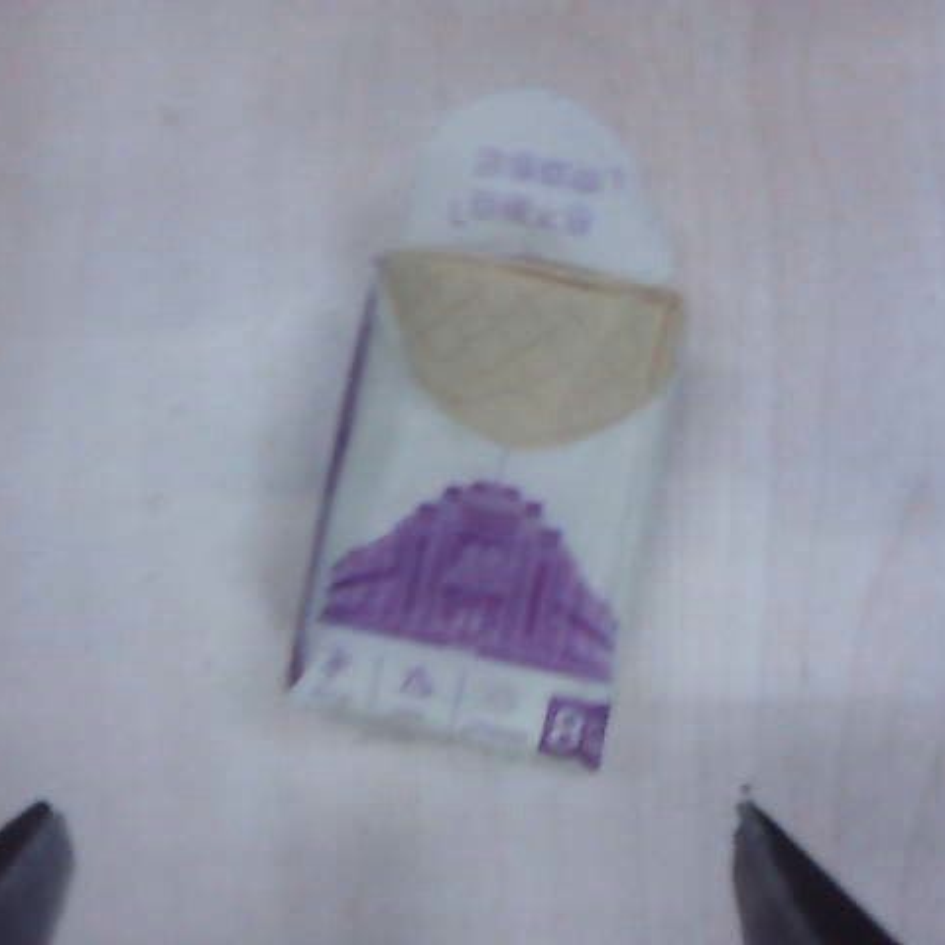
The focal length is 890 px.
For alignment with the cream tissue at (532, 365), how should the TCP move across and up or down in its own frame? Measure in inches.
0.7 in right / 1.0 in up
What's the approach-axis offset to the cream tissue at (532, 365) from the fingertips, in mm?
66 mm
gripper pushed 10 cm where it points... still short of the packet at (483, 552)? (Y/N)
N
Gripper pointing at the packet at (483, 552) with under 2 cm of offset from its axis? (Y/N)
Y
